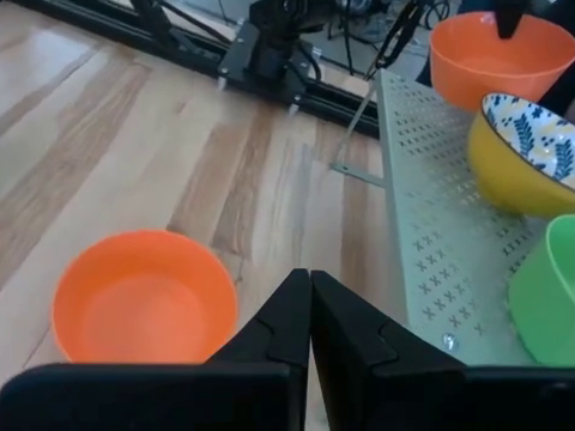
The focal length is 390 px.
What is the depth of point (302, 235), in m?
0.407
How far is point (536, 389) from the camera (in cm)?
3.6
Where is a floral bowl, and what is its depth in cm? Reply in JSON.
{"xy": [519, 162], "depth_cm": 25.0}
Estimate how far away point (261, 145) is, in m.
0.485
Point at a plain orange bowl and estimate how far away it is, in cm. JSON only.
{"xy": [146, 309], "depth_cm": 29.9}
